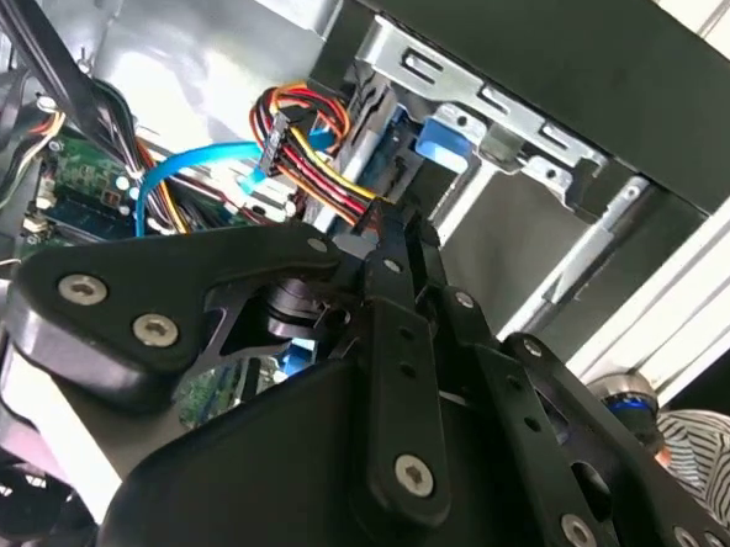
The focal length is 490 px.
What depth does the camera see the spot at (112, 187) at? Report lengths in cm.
From the viewpoint of this photo, the spot at (112, 187) is 30.3 cm away.
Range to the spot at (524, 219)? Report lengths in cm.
From where the picture was taken, the spot at (524, 219) is about 23.5 cm away.
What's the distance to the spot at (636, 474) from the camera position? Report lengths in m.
From where the picture was taken, the spot at (636, 474) is about 0.090 m away.
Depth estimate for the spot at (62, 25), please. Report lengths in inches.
Relative to the camera, the spot at (62, 25) sits at a depth of 8.6 in.
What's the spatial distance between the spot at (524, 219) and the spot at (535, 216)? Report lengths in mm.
Measured point to point, the spot at (524, 219) and the spot at (535, 216) are 11 mm apart.
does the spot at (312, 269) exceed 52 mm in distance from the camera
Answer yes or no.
Yes
